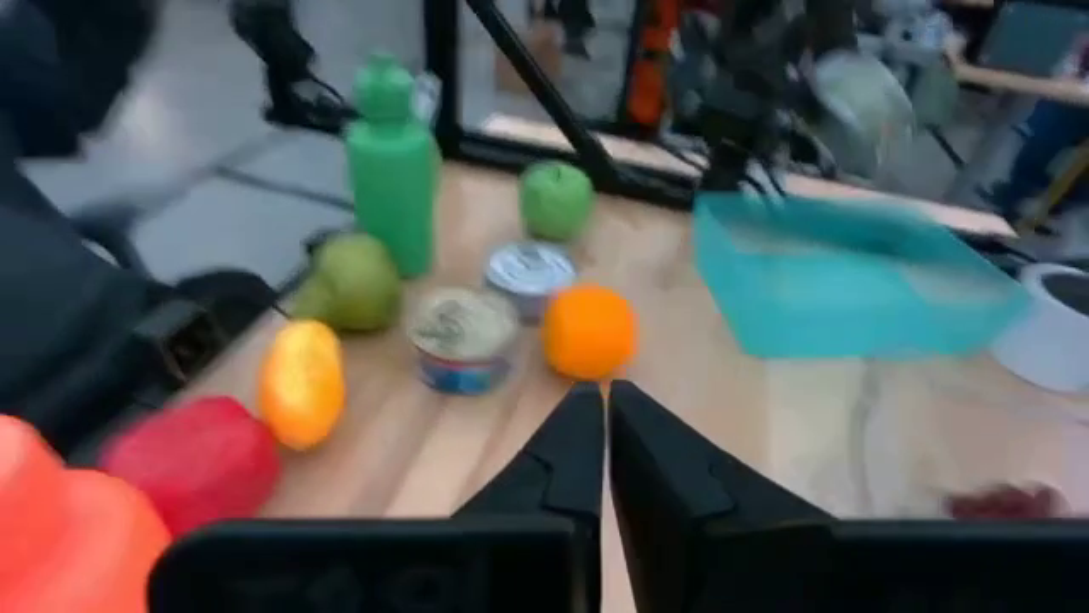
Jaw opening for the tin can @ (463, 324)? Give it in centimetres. 7.7
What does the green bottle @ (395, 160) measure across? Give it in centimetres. 7.8
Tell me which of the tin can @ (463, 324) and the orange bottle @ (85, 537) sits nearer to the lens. orange bottle
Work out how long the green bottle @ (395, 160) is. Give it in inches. 7.5
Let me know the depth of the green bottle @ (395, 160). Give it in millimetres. 453
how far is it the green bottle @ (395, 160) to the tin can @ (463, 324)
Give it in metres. 0.150
